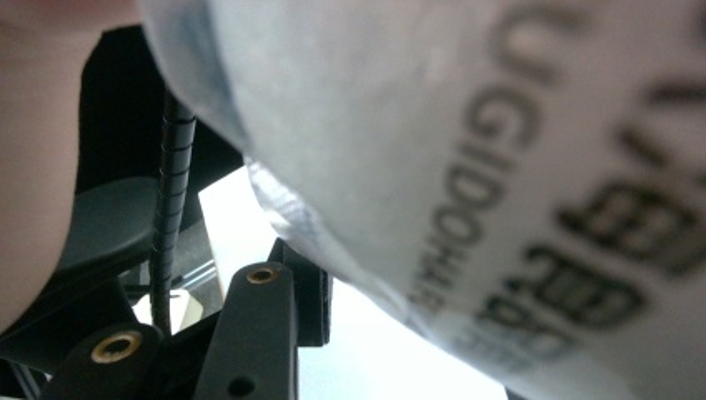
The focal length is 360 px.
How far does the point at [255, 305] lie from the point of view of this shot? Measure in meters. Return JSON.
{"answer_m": 0.072}

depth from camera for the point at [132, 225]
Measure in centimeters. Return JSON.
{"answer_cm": 23.4}

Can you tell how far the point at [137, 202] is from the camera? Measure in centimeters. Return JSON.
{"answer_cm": 25.3}

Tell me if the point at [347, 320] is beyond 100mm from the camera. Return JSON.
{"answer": true}

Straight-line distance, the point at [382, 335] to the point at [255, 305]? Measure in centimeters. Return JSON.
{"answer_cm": 16.6}

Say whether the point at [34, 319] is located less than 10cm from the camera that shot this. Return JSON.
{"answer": false}

